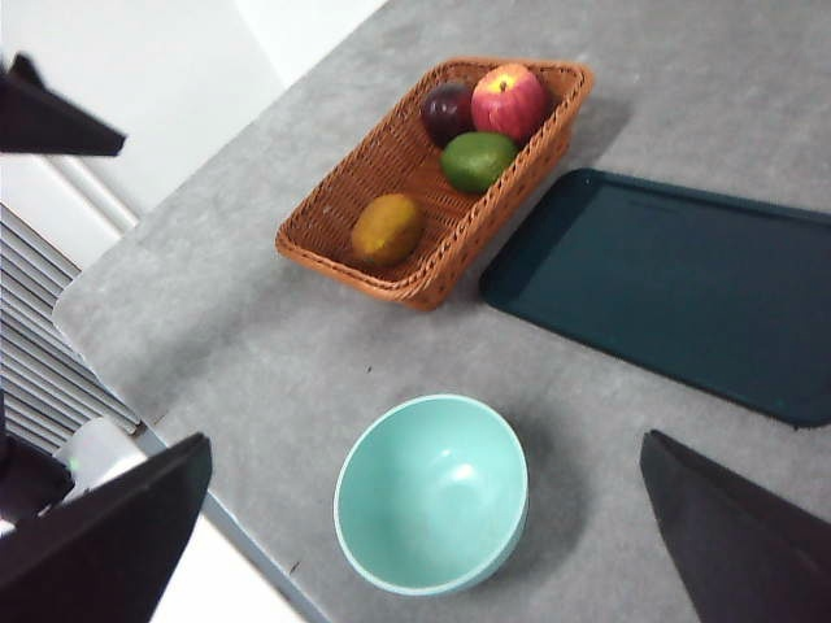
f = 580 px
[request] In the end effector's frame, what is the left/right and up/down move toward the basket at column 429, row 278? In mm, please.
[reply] It's 2mm to the right and 65mm down.
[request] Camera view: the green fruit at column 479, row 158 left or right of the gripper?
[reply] Right for the green fruit at column 479, row 158.
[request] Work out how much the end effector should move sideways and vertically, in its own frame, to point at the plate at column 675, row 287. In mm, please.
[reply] You'd move 180mm to the right and 66mm down.
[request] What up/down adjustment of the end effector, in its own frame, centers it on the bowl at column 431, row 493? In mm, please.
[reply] Move the gripper 184mm down.
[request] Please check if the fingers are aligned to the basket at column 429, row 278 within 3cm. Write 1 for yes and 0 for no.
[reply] 0
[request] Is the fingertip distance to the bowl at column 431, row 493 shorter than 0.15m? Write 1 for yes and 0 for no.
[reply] 0
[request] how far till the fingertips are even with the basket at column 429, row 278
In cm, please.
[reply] The basket at column 429, row 278 is 31.6cm ahead.
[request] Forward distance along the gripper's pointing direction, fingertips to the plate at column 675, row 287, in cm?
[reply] 29.6cm in the pointing direction.
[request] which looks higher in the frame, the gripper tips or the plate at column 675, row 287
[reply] The plate at column 675, row 287 is higher in the frame.
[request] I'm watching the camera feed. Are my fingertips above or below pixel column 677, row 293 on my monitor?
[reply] In the image, the fingertips are below pixel column 677, row 293.
